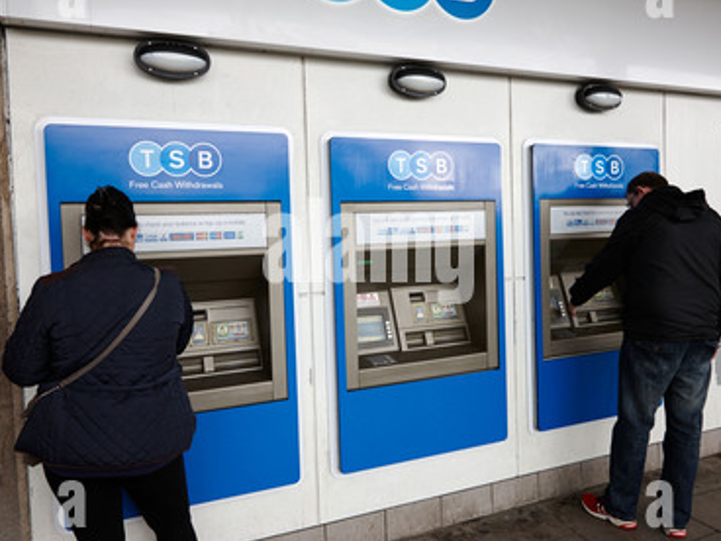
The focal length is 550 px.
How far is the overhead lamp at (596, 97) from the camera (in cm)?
301.9
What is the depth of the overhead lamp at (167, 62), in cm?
216.0
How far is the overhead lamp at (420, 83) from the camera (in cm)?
258.0
